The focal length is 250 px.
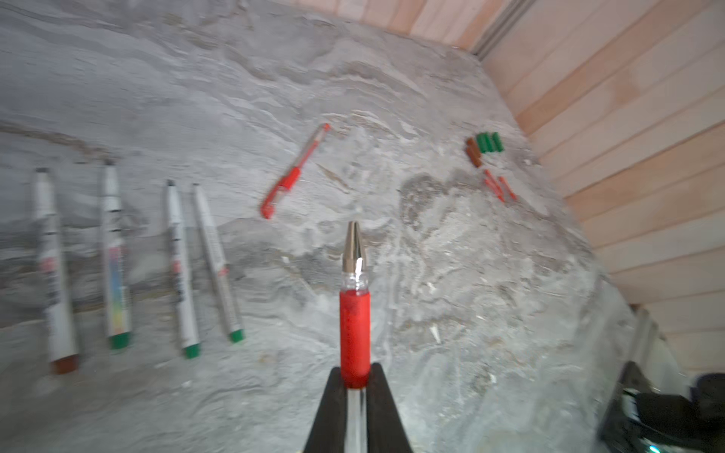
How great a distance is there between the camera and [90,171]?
195 millimetres

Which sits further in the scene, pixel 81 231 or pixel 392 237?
pixel 392 237

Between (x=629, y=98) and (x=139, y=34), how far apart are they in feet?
2.80

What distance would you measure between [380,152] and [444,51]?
424 millimetres

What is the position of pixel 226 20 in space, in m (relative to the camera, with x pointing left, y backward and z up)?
(0.160, -0.318, 0.249)

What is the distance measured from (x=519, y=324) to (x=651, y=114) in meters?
0.54

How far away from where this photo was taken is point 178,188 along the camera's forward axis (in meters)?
0.22

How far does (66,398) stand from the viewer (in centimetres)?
15.0

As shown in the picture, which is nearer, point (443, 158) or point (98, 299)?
point (98, 299)

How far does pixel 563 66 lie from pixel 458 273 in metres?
0.62

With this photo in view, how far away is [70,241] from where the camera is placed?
175 millimetres

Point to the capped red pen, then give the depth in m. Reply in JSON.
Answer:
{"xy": [293, 176], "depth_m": 0.268}

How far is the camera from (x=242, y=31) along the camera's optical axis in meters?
0.32

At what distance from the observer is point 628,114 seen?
54.8 cm

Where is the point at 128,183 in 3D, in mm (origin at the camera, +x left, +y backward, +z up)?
(182, -204, 38)

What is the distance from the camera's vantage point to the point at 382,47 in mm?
469

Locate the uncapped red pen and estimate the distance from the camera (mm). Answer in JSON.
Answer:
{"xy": [355, 329], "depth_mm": 82}

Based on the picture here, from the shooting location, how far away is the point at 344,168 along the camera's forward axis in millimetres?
318

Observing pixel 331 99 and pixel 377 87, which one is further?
pixel 377 87
